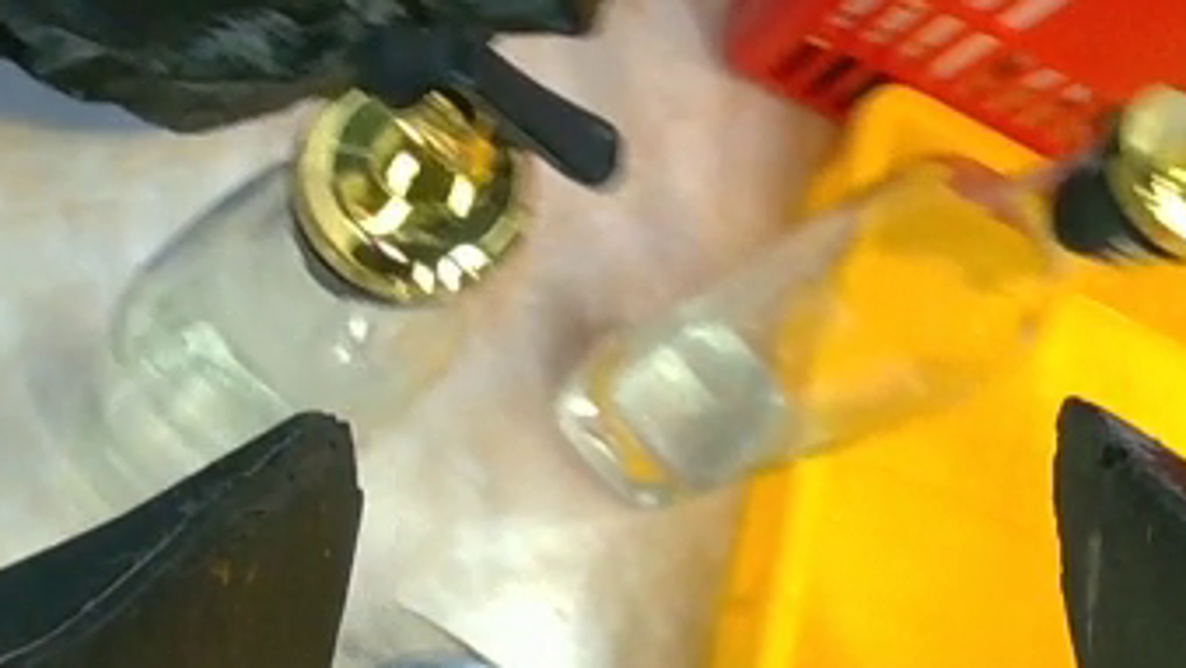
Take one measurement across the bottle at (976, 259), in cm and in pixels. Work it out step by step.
Actual size ≈ 5.1 cm
Edge pixels: (923, 162), (1024, 346)
Size in the image = √((1024 - 923)² + (346 - 162)²) = 210 px
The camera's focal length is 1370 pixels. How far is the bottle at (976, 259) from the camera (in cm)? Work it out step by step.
Depth = focal length × actual size / size in the image = 1370 × 5.1 / 210 = 33.3 cm
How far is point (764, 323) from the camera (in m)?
0.375
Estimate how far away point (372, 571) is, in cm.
43.5
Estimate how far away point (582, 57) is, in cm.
52.7
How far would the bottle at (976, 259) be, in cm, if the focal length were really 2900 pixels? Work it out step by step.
Depth = focal length × actual size / size in the image = 2900 × 5.1 / 210 = 70.4 cm
